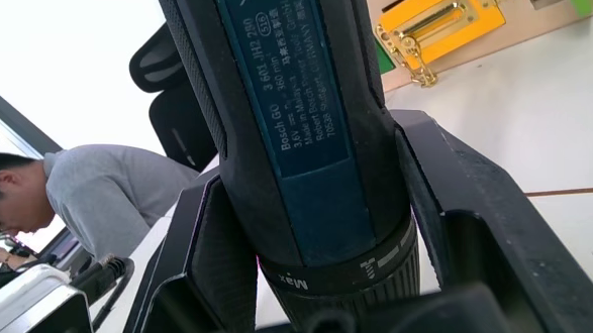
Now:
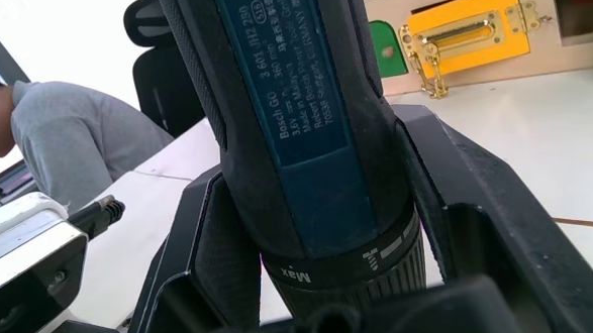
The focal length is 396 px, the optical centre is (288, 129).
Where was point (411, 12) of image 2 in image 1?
[382, 11]
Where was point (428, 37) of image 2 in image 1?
[404, 31]
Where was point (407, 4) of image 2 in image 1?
[378, 4]
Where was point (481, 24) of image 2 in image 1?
[450, 7]
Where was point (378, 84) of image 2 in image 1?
on the gripper
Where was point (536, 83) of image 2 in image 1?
[522, 50]
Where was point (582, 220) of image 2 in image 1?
[578, 184]
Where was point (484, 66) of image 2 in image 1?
[465, 45]
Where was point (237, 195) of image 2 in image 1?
on the gripper
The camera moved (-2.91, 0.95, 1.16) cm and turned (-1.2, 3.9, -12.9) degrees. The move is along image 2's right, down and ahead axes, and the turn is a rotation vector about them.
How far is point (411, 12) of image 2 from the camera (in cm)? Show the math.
In image 1: (382, 11)
Lens distortion: small
Without the rotation = (382, 11) rotated by (1.2, -3.9, 12.9) degrees = (379, 25)
Disparity in x = 379 - 411 = -32 px
Pixels from centre = 379 - 288 = 91 px
Depth = (focal length * move right - pixels from centre * move ahead) / disparity = (396 * (-2.91) - 91 * 1.16) / (-32) = (-1152.36 - 105.56) / (-32) = -1257.92 / (-32) = 39.3 cm
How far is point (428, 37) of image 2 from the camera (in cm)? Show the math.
In image 1: (404, 31)
Lens distortion: small
Without the rotation = (404, 31) rotated by (1.2, -3.9, 12.9) degrees = (395, 49)
Disparity in x = 395 - 428 = -33 px
Pixels from centre = 395 - 288 = 107 px
Depth = (focal length * move right - pixels from centre * move ahead) / disparity = (396 * (-2.91) - 107 * 1.16) / (-33) = (-1152.36 - 124.12) / (-33) = -1276.48 / (-33) = 38.7 cm
